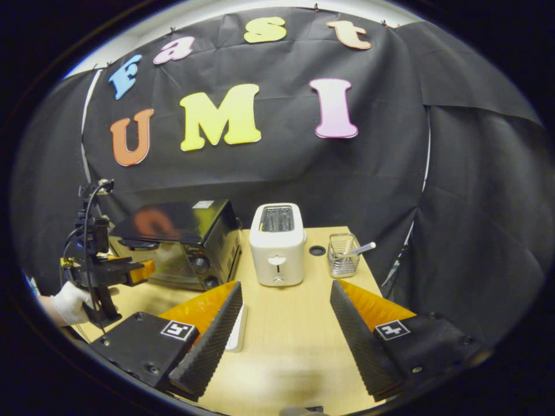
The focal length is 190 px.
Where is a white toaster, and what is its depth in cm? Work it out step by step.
Position in the image: (278, 245)
Endpoints: (250, 244), (304, 244)
Apparent size = 304 - 250 = 54 px
Real size ≈ 11.3 cm
Distance = focal length × real size / apparent size = 190 × 11.3 / 54 = 39.8 cm
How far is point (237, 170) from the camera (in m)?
0.713
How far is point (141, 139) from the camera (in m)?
0.635
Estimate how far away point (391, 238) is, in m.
0.809
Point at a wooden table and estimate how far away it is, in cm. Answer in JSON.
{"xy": [289, 335], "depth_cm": 29.1}
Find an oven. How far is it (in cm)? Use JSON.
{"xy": [180, 242], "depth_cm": 31.8}
